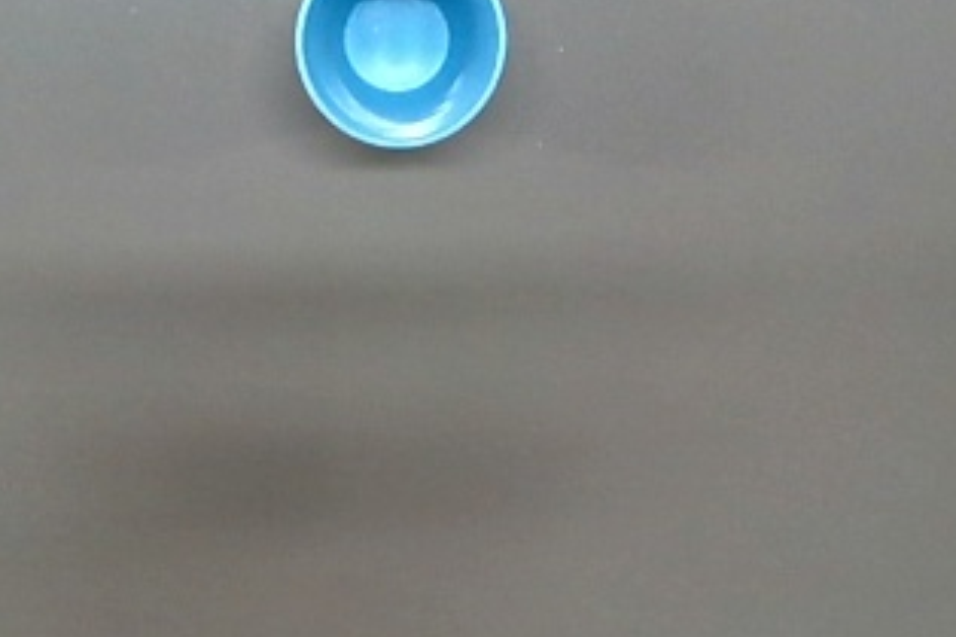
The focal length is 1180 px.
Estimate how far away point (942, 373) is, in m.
0.579
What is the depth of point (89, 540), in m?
0.578
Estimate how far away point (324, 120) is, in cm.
54.1
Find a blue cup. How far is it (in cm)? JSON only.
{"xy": [403, 28], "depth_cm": 53.1}
